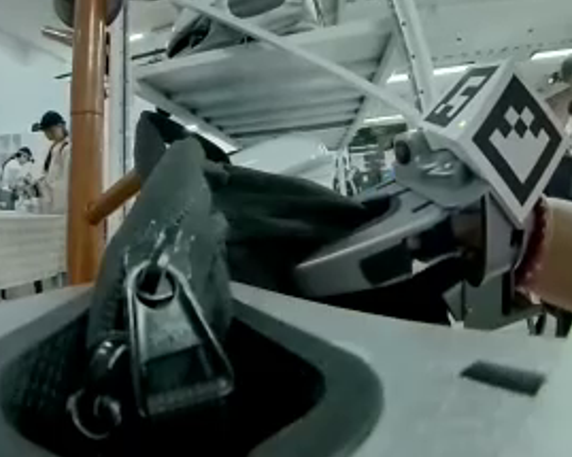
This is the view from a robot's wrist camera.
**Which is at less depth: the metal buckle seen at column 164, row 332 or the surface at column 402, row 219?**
It looks like the metal buckle seen at column 164, row 332 is nearer.

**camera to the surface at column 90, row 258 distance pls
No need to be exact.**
That's 0.24 m.

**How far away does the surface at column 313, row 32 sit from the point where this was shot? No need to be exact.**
I'd estimate 0.55 m.

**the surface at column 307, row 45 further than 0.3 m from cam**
yes

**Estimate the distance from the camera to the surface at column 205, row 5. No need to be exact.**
Maybe 0.52 m.

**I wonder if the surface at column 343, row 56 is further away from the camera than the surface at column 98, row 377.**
yes

